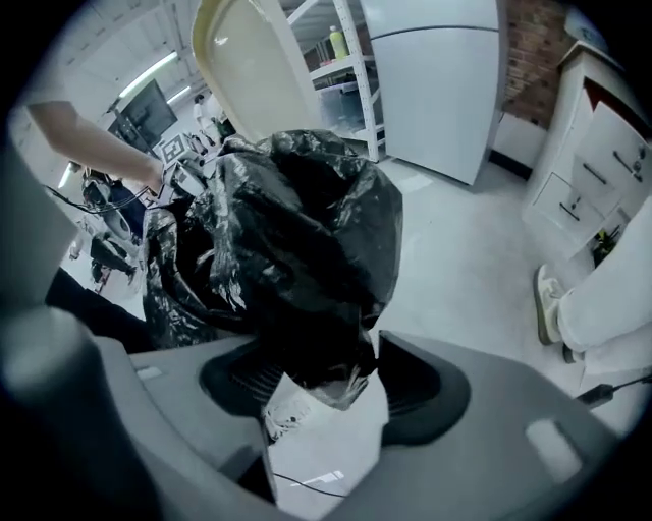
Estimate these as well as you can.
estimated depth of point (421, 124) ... 51cm.
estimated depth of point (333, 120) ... 76cm.
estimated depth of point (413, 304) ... 41cm.
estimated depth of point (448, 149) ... 50cm.
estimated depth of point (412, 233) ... 54cm.
